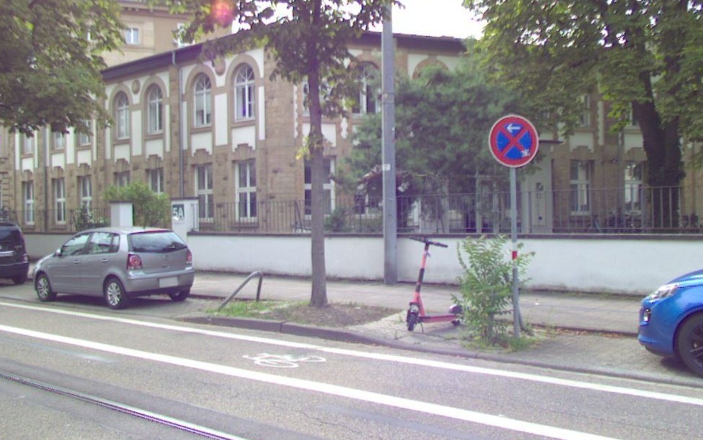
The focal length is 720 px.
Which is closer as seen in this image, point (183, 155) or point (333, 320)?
point (333, 320)

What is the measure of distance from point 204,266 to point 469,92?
338 inches

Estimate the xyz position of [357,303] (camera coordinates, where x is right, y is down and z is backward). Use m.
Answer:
(0.08, 1.29, -11.35)

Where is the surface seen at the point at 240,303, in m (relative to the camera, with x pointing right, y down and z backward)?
(-2.03, 1.49, -12.93)

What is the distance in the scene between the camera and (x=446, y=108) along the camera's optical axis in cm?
2074

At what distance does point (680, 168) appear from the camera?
72.0ft

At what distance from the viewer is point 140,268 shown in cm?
1258

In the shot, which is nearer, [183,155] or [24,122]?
[24,122]

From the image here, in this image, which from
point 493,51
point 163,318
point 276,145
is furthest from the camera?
point 276,145

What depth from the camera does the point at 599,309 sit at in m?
10.7

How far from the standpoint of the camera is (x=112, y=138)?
3155cm

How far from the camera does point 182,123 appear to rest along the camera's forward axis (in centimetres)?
2838

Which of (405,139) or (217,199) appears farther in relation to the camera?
(217,199)

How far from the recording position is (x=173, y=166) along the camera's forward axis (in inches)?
1122

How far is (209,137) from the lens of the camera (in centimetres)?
2749

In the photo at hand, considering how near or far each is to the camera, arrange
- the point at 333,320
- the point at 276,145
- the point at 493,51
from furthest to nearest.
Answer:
1. the point at 276,145
2. the point at 493,51
3. the point at 333,320

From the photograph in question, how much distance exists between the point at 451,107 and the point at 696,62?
20.3 feet

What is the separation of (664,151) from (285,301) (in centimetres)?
1481

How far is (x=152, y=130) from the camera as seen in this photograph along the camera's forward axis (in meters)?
30.4

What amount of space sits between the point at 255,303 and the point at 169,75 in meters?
18.8

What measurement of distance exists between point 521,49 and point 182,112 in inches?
544

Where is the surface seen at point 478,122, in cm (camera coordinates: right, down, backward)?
(347, -262, -1994)

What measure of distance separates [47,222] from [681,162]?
28262 mm
